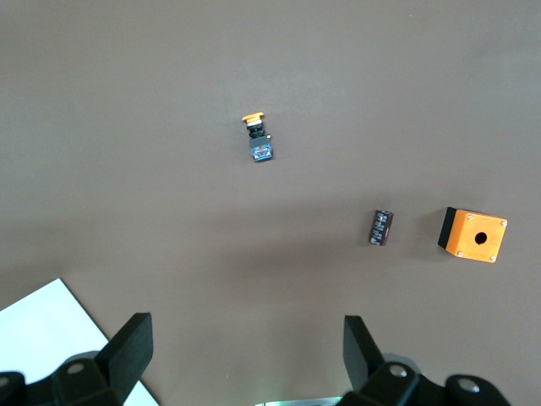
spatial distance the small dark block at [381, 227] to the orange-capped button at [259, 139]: 27.0 centimeters
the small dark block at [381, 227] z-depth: 59.2 centimeters
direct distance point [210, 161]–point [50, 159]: 30.1 centimeters
